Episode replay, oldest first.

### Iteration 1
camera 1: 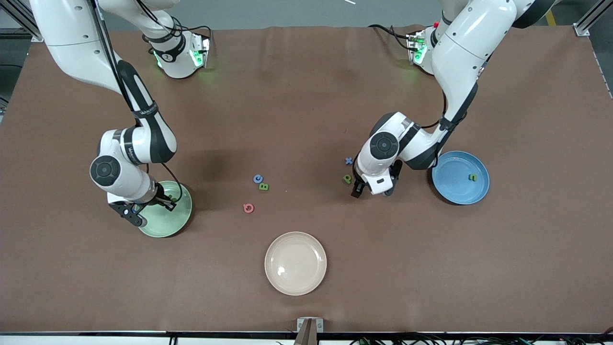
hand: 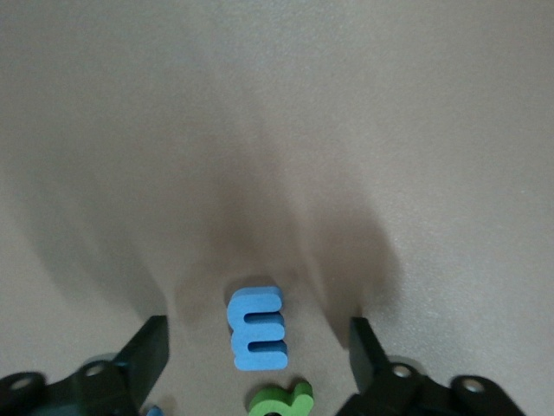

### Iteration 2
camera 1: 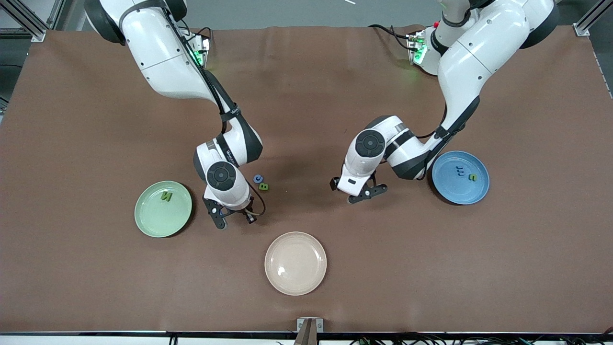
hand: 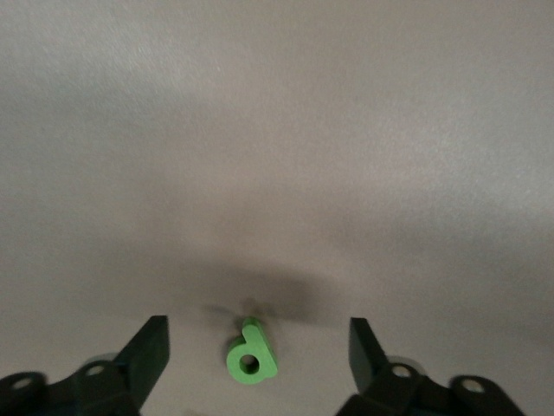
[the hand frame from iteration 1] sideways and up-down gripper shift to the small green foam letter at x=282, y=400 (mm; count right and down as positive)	[12, 22]
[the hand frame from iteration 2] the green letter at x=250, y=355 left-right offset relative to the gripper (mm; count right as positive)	-5
